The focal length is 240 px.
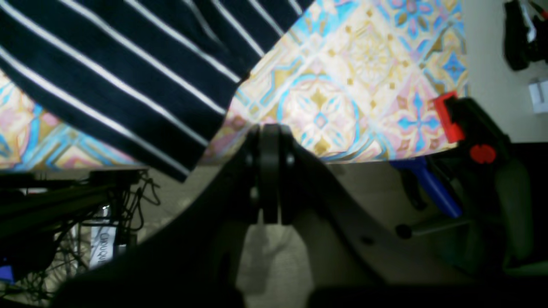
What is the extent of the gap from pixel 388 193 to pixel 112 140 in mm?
1262

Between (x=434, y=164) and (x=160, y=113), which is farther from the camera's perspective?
(x=434, y=164)

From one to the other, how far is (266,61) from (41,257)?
430mm

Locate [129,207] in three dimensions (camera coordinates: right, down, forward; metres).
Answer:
(-0.513, 0.187, 0.826)

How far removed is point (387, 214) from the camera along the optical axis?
3.903 feet

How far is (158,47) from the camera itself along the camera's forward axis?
0.174 metres

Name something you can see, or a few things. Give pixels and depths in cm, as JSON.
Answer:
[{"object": "red-and-black clamp", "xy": [463, 124], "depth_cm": 26.2}, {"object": "T-shirt", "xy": [128, 64], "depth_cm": 16.8}]

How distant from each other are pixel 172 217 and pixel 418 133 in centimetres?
86.0

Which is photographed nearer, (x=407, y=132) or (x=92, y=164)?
(x=92, y=164)

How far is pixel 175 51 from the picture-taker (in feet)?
0.585

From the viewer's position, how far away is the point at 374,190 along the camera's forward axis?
1.166 metres

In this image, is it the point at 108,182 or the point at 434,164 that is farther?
the point at 108,182

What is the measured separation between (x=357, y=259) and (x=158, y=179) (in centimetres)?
94.1

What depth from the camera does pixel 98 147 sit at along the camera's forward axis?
6.40 inches

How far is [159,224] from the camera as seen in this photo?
2.821 feet

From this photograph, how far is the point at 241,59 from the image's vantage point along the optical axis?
7.73 inches

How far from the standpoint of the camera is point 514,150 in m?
0.249

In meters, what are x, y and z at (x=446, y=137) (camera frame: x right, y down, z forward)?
(0.204, -0.020, 0.276)
